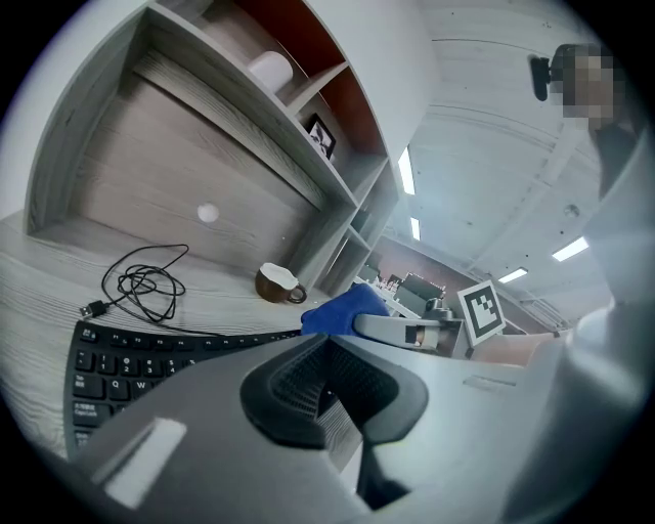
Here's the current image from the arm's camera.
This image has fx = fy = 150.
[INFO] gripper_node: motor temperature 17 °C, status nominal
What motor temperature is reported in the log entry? 17 °C
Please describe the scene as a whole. A dark gripper reaches over a light wood-grain desk with a black keyboard, a coiled black cable, a mug and a crumpled blue item on it. Wooden shelves holding a white cylindrical object and a small framed picture stand at the back of the desk. To the right, a person with a blurred face is visible beneath a white ceiling with bright rectangular lights, and a black-and-white square marker can be seen further back.
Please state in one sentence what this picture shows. The picture shows a fisheye view of a gripper above a wooden desk that holds a black keyboard, a coiled black cable, a brown and white mug and a blue cloth, with shelving behind them.
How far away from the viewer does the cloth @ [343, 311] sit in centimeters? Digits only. 19.9
